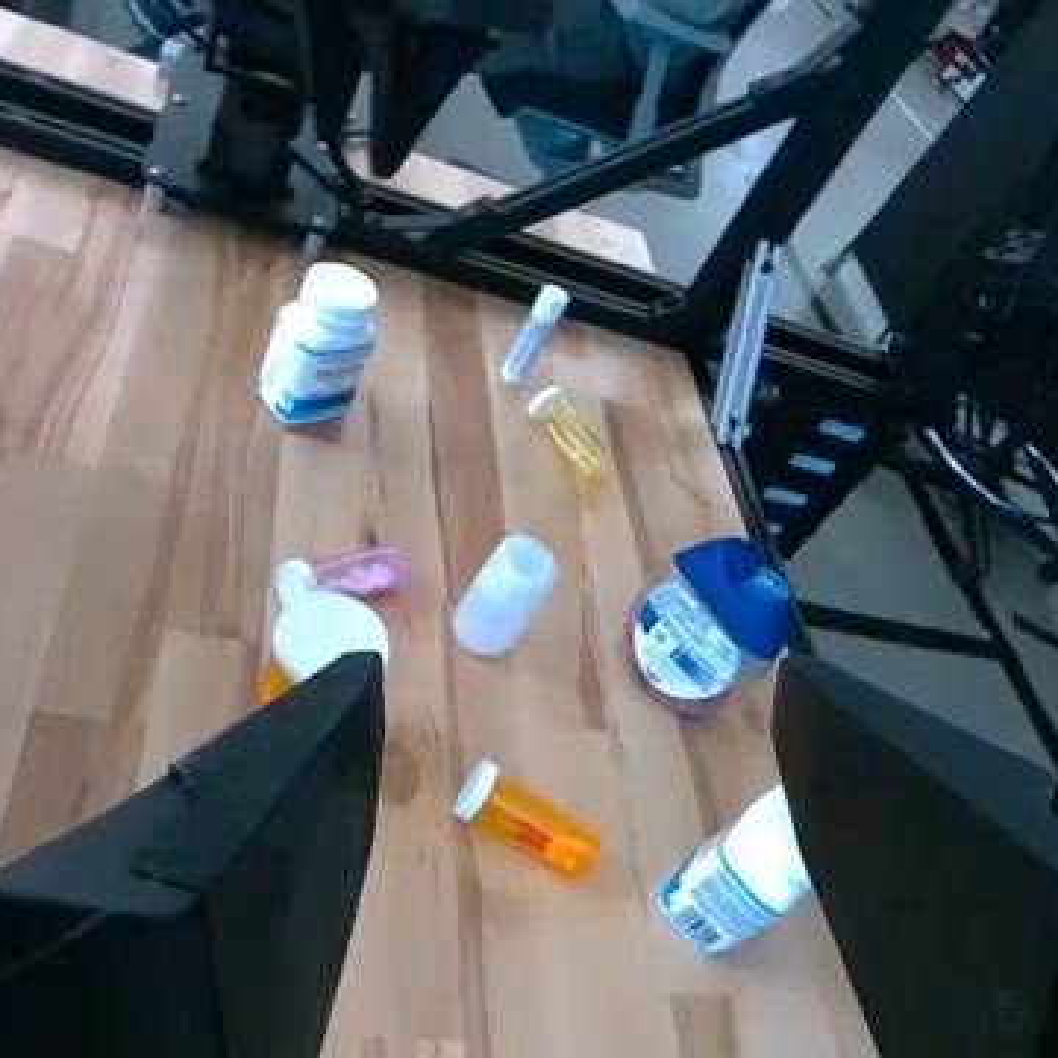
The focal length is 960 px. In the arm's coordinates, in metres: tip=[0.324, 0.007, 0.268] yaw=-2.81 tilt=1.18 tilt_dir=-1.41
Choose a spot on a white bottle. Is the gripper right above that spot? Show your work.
White bottle: at (736, 886)
Going straight down, the gripper lands: below the image
Error right in the image ≈ 0.184 m
Error up in the image ≈ 0.117 m
Image right, in the arm's axes = (cos(yaw), sin(yaw)) = (cos(-2.81), sin(-2.81)) = (-0.946, -0.326)
Image up, in the arm's axes = (-sin(yaw), cos(yaw)) = (0.326, -0.946)
Move = error right × image right + error up × image up = 0.184 × (-0.946, -0.326) + 0.117 × (0.326, -0.946) = (-0.136, -0.171) m
Target = tip + move = (0.324, 0.007) + (-0.136, -0.171) = (0.188, -0.164) m
Length of the move = √((-0.136)² + (-0.171)²) = 0.218 m
Lined up (within 0.02 m)? 0.218 ≥ 0.02, so no
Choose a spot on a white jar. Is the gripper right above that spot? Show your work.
White jar: at (318, 351)
Going straight down, the gripper lands: below the image
Error right in the image ≈ -0.033 m
Error up in the image ≈ 0.370 m
Image right, in the arm's axes = (cos(yaw), sin(yaw)) = (cos(-2.81), sin(-2.81)) = (-0.946, -0.326)
Image up, in the arm's axes = (-sin(yaw), cos(yaw)) = (0.326, -0.946)
Move = error right × image right + error up × image up = -0.033 × (-0.946, -0.326) + 0.370 × (0.326, -0.946) = (0.152, -0.339) m
Target = tip + move = (0.324, 0.007) + (0.152, -0.339) = (0.476, -0.332) m
Length of the move = √(0.152² + (-0.339)²) = 0.372 m
Lined up (within 0.02 m)? 0.372 ≥ 0.02, so no
